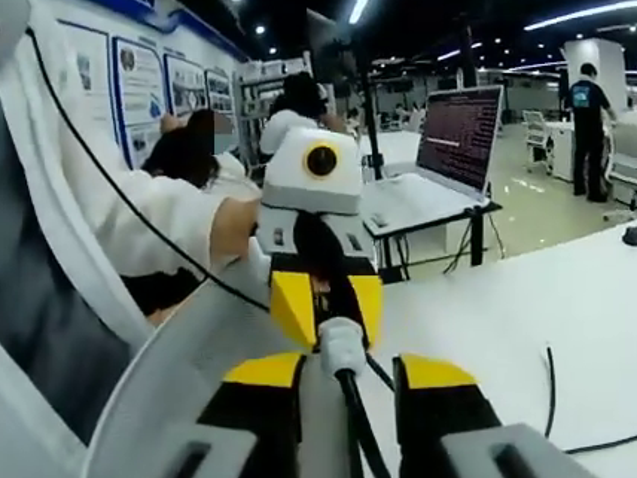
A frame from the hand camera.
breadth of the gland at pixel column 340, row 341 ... 0.021 m.
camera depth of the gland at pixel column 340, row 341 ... 0.136 m.
